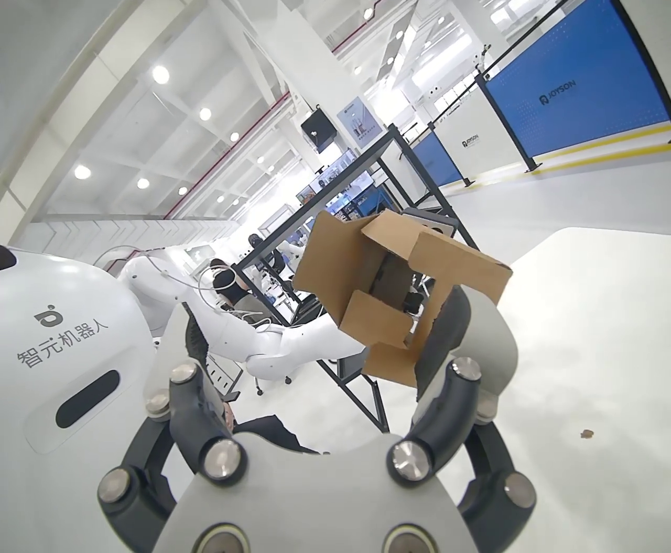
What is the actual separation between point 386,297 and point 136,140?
580.7cm

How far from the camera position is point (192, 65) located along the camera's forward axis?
12.917ft

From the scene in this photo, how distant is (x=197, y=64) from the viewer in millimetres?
3968

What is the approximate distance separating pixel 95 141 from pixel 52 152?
2.097ft

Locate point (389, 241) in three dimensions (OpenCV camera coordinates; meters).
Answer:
(0.034, -0.015, 0.141)

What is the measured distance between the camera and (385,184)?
3.352m

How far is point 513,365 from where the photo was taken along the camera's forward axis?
3.02 inches

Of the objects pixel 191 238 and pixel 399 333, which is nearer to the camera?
pixel 399 333

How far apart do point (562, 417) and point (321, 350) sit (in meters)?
0.358

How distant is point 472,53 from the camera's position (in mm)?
4174

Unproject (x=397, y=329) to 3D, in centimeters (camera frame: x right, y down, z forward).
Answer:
(4.3, 3.7, 15.4)

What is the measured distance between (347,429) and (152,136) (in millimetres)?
5537

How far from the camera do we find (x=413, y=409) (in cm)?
47.3

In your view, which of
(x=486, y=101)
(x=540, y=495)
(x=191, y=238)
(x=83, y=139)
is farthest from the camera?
(x=191, y=238)

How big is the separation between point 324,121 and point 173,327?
404.8 centimetres

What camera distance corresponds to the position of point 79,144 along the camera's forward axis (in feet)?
12.062

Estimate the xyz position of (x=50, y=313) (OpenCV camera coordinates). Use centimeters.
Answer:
(-24.5, 3.9, 21.2)

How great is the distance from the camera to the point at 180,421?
0.227ft

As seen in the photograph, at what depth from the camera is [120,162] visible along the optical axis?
4294mm

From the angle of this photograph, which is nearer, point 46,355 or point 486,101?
point 46,355

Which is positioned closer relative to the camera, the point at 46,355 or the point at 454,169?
the point at 46,355

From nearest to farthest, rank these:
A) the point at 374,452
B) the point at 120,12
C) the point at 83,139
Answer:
1. the point at 374,452
2. the point at 120,12
3. the point at 83,139

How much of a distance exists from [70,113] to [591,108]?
5853mm
